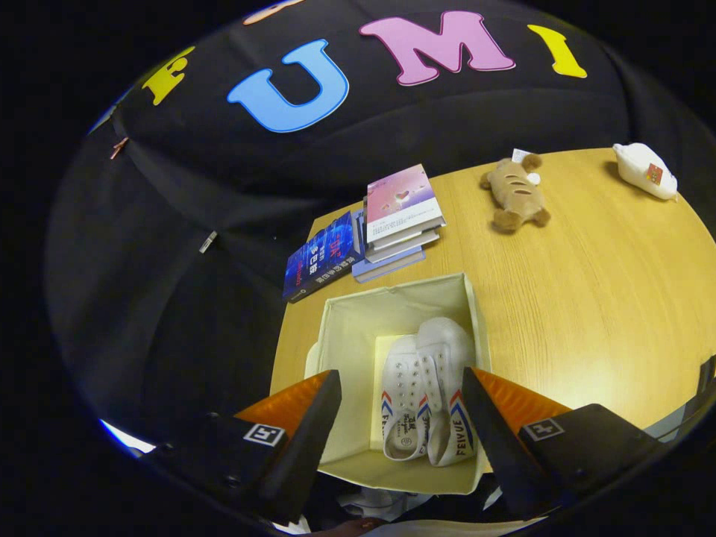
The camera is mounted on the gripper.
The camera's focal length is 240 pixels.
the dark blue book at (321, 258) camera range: 0.623 m
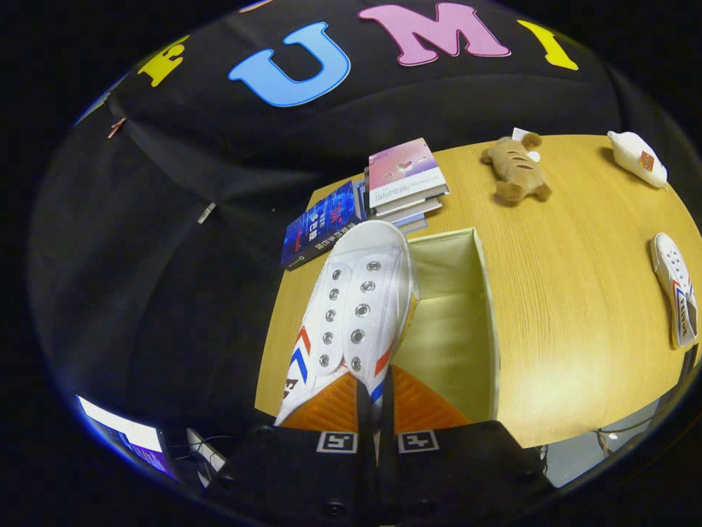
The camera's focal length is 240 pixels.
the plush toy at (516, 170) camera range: 0.367 m
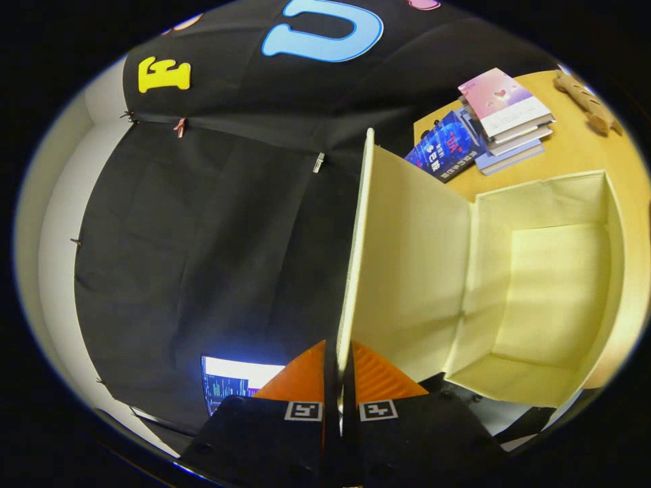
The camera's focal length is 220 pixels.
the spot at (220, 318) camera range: 0.725 m
